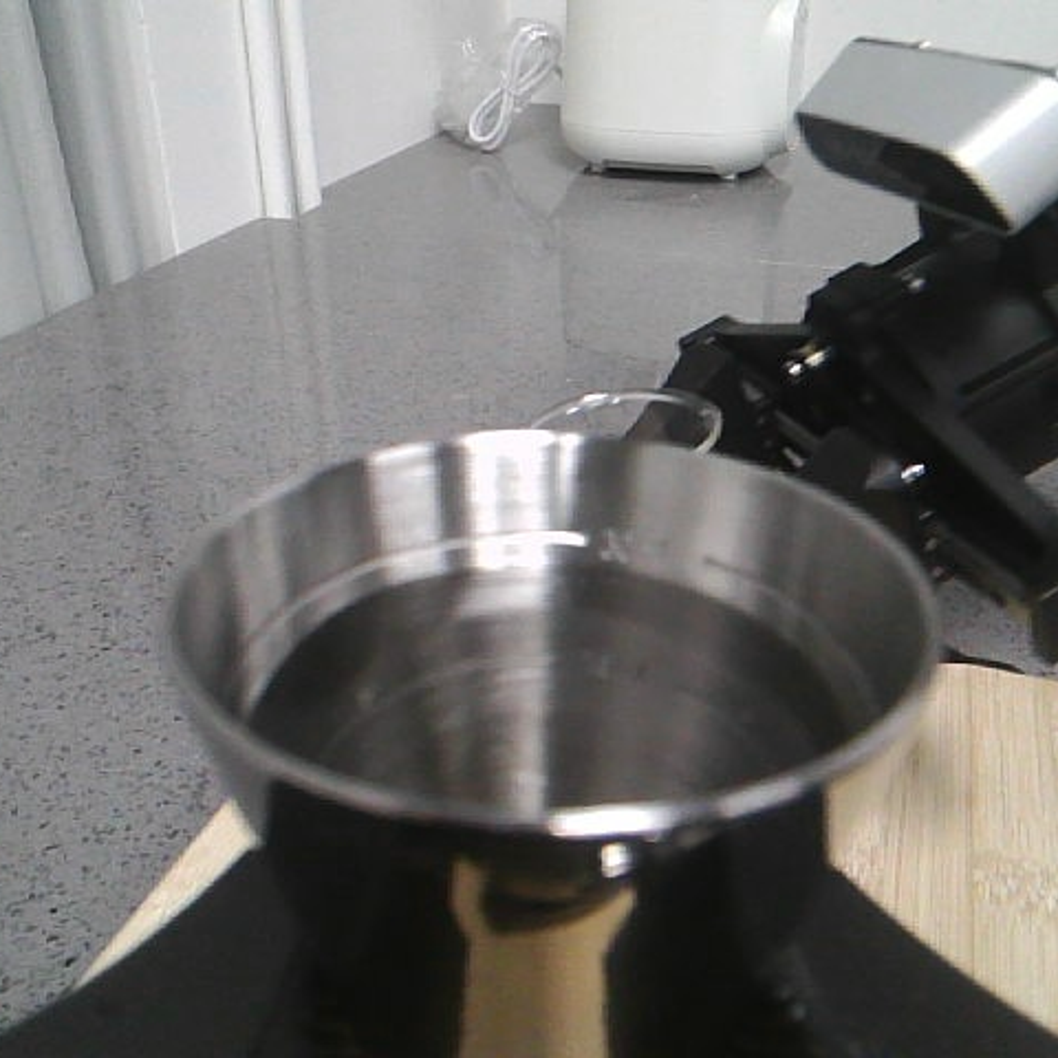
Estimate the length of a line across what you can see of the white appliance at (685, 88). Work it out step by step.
Physical size ≈ 20.3 cm
Edges: (565, 88), (794, 88)
Size in pixels = 794 − 565 = 229 px
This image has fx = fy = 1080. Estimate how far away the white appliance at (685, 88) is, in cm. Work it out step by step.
Depth = focal length × physical size ÷ size in pixels = 1080 × 20.3 ÷ 229 = 95.7 cm
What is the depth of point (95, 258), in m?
0.705
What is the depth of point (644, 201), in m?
0.913
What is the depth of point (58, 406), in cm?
53.3
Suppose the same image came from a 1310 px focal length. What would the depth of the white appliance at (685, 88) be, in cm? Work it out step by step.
Depth = focal length × physical size ÷ size in pixels = 1310 × 20.3 ÷ 229 = 116.1 cm
